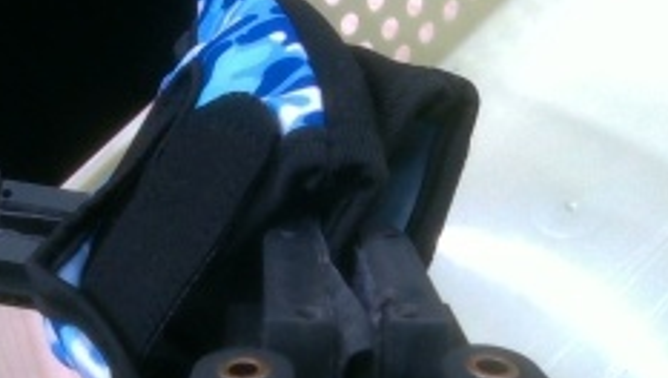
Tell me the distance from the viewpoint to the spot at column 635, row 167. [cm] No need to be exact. 23 centimetres
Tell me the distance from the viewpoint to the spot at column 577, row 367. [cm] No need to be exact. 20 centimetres
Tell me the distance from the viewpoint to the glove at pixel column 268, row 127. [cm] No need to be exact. 10 centimetres
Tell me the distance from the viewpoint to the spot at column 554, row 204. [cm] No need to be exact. 23 centimetres
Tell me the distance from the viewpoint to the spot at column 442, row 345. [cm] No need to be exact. 7 centimetres
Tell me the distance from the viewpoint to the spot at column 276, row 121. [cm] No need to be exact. 10 centimetres
